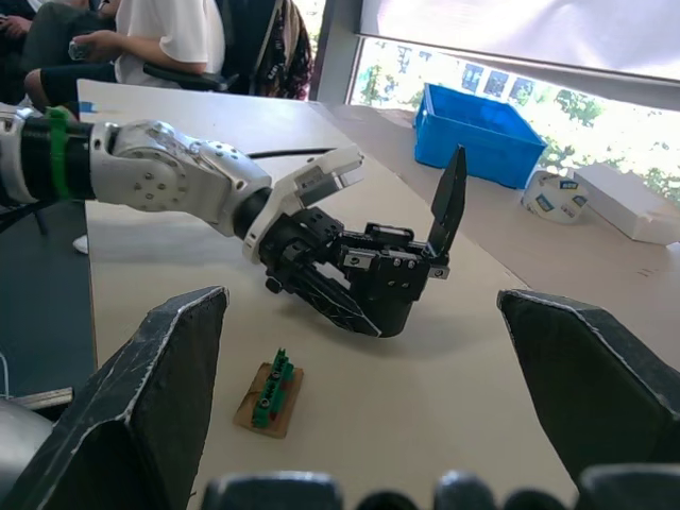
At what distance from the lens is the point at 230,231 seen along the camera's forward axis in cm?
32.6

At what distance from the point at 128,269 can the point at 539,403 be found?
0.318 meters

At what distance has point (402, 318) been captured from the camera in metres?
0.293

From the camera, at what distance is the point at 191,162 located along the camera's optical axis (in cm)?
30.0

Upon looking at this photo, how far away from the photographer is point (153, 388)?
6.3 centimetres

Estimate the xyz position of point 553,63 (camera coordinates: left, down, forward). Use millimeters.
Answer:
(-510, -455, 995)

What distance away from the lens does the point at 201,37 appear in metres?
1.107

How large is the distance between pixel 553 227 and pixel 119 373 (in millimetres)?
600

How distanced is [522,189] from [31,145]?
0.637 metres

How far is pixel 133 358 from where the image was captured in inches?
2.58

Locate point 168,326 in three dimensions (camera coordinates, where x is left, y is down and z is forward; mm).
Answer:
(30, 13, 73)

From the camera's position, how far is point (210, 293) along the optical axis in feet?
0.308

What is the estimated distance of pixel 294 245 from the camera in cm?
28.6

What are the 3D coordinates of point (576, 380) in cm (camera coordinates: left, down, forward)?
(-4.2, 2.2, 7.3)

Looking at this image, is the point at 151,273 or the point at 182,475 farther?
the point at 151,273

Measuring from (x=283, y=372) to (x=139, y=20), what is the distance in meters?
1.207

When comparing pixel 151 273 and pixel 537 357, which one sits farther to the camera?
pixel 151 273

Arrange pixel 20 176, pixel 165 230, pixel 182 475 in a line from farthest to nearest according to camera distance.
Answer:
pixel 165 230 > pixel 20 176 > pixel 182 475

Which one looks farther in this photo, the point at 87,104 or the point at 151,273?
the point at 87,104

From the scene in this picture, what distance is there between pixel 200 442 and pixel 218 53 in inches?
51.43

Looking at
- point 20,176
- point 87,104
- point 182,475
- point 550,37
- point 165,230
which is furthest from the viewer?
point 550,37

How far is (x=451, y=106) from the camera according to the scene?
82.0cm

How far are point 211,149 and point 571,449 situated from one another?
29.6 cm
